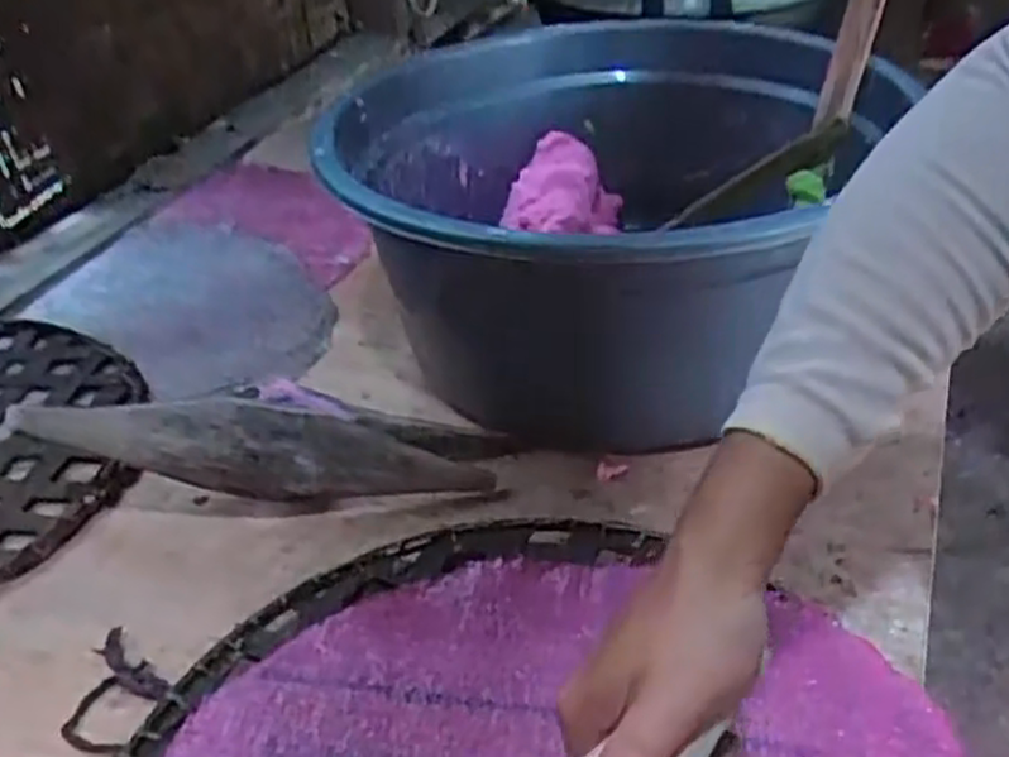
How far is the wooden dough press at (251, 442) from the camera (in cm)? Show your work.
Edge pixels: (28, 406), (471, 492)
True size ≈ 27.0 cm
Size in pixels = sqrt((471 - 28)^2 + (492 - 406)^2) = 451 px
Focal length ≈ 970 px
Depth = focal length * true size / size in pixels = 970 * 27.0 / 451 = 58.1 cm
